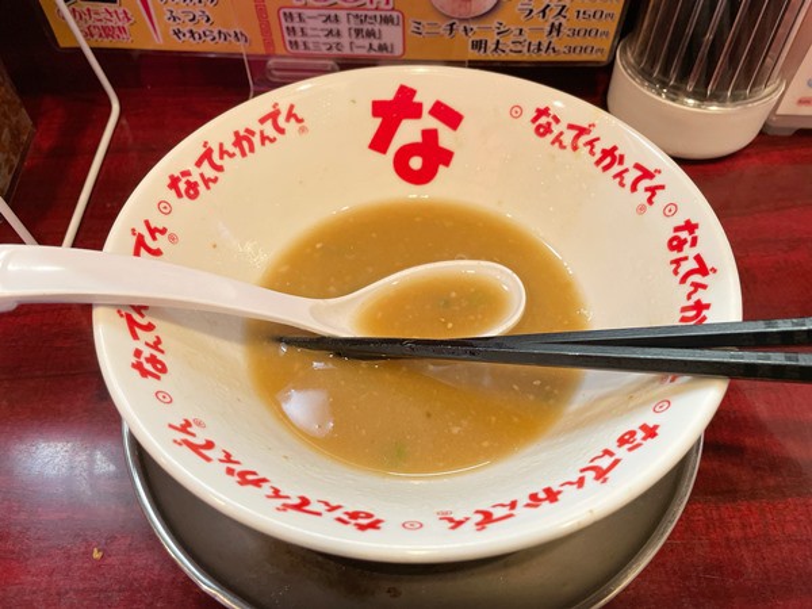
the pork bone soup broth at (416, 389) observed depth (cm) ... 35.2
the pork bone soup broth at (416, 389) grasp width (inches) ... 4.6
